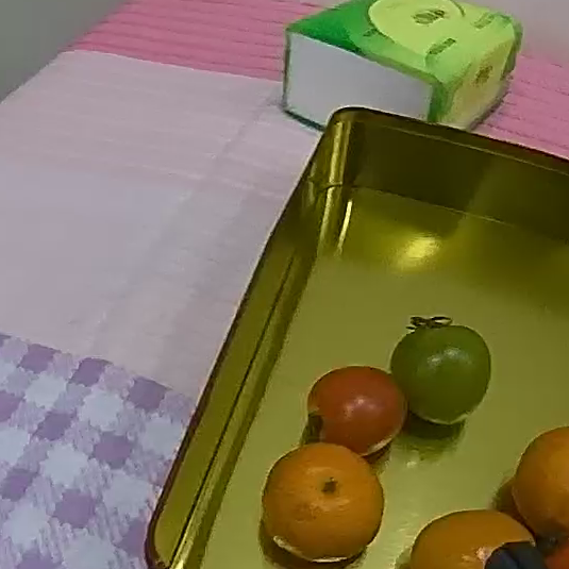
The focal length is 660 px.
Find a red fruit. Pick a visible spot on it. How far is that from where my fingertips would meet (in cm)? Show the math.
Where the fingertips would meet: at (240, 540), depth: about 13.1 cm
Red fruit: at (360, 405), depth: about 21.6 cm
Forward = object depth - fingertip depth = 21.6 - 13.1 = 8.5 cm
Right of the fingertips: about 4.0 cm
Down from the fingertips: about -2.3 cm
Total distance = sqrt(forward^2 + right^2 + down^2) = sqrt(8.5^2 + 4.0^2 + (-2.3)^2) = 9.7 cm
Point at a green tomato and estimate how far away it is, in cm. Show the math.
Location: (442, 367)
Edges: (420, 417), (459, 326)
Apparent span = sqrt((459 - 420)^2 + (417 - 326)^2) = 99 px
True span: about 3.6 cm
Distance from the camera = focal length * true span / apparent span = 660 * 3.6 / 99 = 24.0 cm
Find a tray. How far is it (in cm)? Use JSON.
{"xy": [566, 262], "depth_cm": 29.8}
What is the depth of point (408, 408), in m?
0.233
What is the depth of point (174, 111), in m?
0.377
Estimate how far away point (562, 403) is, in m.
0.249
